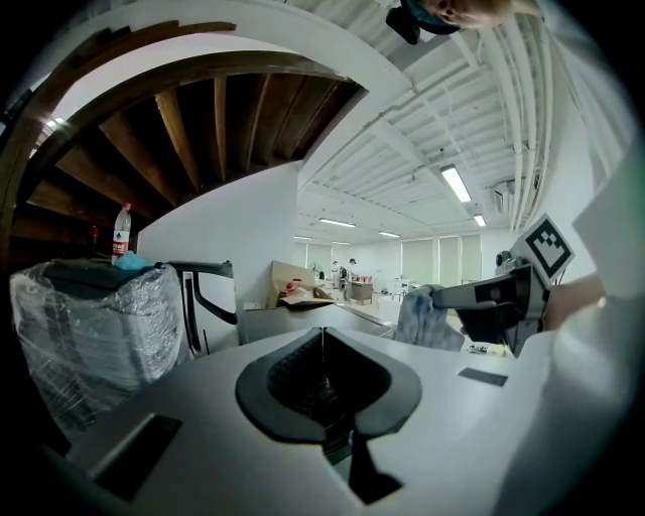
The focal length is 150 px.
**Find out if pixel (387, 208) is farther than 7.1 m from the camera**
no

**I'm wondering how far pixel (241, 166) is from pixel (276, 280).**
Approximately 1.24 m.

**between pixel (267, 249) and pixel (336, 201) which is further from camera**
That's pixel (336, 201).

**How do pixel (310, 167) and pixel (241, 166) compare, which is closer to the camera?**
Pretty sure it's pixel (241, 166).

